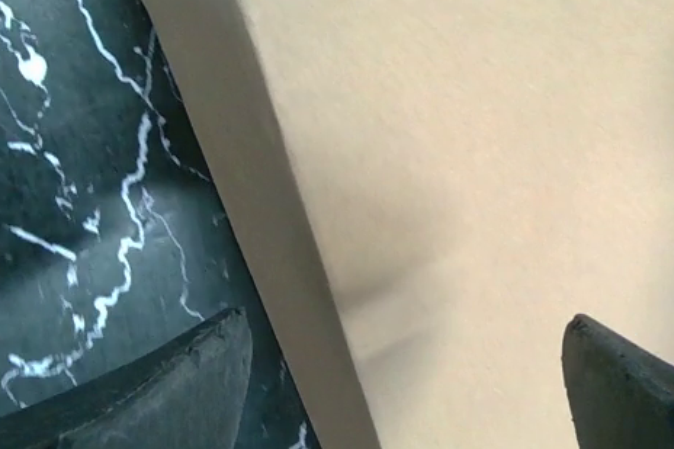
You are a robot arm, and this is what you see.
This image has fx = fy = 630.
**Question:** How far is the box at (453, 57) from the end of the gripper fingers?
**Answer:** 63 millimeters

